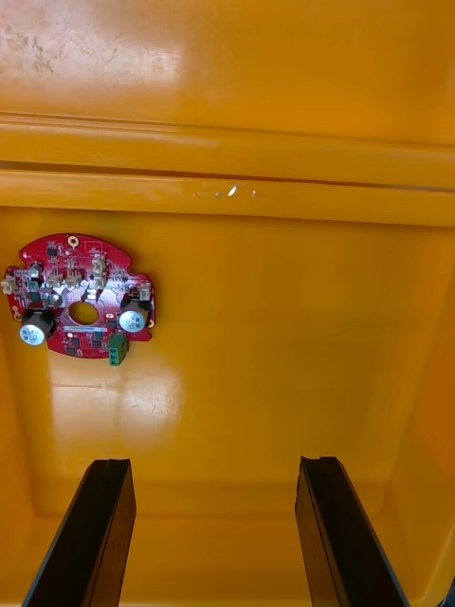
If an opening were sized for the circuit board at (54,275) but the silver capacitor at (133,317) needed to pass through, would it be too narrow or too wide?
Answer: too wide
Is it a mistake to try to cover the silver capacitor with a cloth cut exactly to the outline of the circuit board at (54,275)?
Answer: no
For the circuit board at (54,275) to be deleted by the crop, which half of the frame should be trimmed off, right or left?
Answer: left
